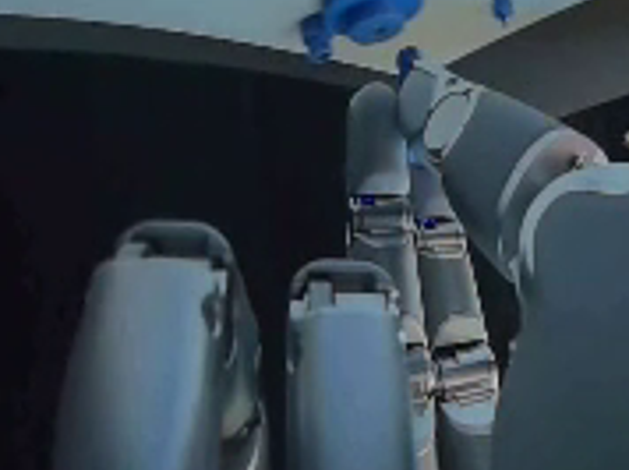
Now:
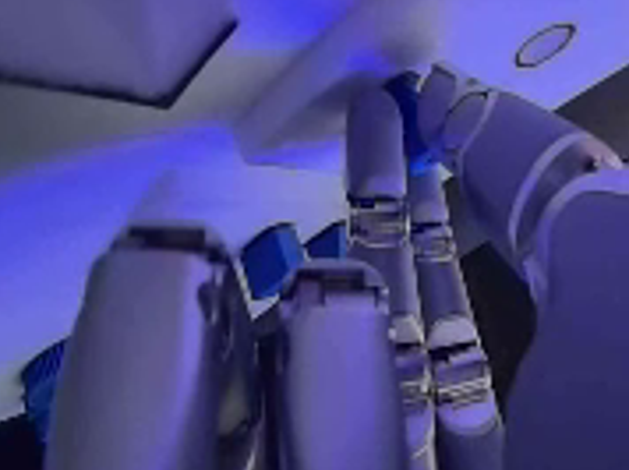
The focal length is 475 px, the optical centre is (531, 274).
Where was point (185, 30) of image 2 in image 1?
out of view
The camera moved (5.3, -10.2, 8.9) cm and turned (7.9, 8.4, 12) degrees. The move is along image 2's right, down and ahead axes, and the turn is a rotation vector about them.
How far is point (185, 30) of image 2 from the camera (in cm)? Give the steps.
Same point in image 1: out of view, so can't triangulate
Estimated depth ≈ 5.0 cm
